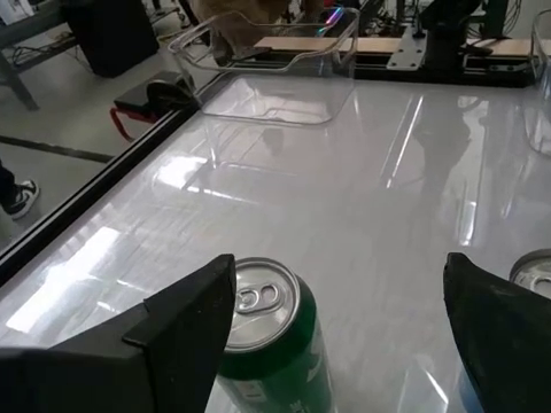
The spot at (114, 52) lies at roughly 3.587 meters from the camera.
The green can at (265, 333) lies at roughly 0.173 meters from the camera.
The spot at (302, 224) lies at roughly 0.400 meters from the camera.
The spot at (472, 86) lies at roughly 0.541 meters from the camera.
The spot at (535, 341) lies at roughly 0.063 meters from the camera.
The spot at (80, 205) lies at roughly 0.487 meters from the camera.
